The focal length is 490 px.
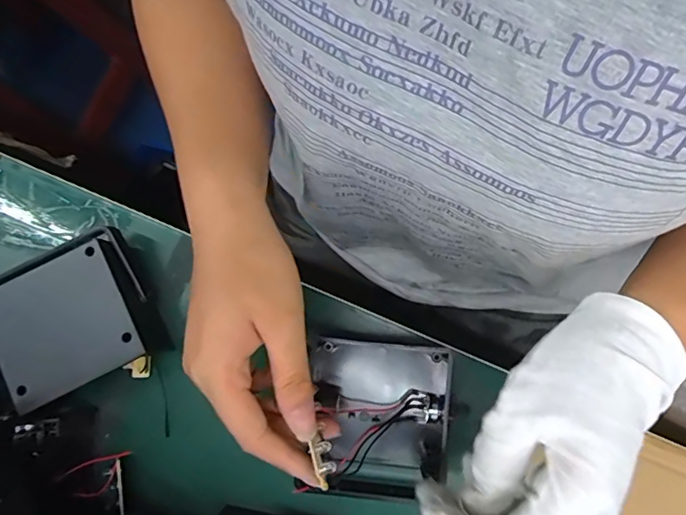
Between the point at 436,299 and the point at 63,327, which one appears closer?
the point at 63,327

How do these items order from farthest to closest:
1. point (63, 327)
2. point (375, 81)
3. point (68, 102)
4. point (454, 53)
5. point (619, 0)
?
point (68, 102) → point (63, 327) → point (375, 81) → point (454, 53) → point (619, 0)

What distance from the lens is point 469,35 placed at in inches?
7.48

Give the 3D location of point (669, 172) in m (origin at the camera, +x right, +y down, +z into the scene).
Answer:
(0.133, -0.035, 0.191)

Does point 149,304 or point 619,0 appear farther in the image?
point 149,304

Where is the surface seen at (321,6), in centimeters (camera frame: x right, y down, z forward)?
(-0.9, -10.6, 20.9)

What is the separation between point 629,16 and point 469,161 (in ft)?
0.272

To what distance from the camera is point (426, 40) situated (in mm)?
201

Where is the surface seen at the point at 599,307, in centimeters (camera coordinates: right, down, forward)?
(12.4, 2.4, 23.0)

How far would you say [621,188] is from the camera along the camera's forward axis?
20.1 cm

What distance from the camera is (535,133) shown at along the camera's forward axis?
19.8 centimetres

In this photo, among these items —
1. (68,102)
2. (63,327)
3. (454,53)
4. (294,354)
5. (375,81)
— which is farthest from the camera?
(68,102)

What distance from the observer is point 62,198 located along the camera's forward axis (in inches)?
14.46

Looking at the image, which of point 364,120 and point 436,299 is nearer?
point 364,120

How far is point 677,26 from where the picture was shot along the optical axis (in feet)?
0.522

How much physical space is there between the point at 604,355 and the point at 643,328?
27mm

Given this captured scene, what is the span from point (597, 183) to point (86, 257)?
0.294 meters

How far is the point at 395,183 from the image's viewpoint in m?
0.268

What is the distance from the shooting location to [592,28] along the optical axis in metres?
0.171

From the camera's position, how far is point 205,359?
0.234 metres

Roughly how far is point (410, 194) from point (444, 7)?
10.5 centimetres

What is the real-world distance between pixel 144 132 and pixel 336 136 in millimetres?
963

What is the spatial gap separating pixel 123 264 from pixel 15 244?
0.324 ft
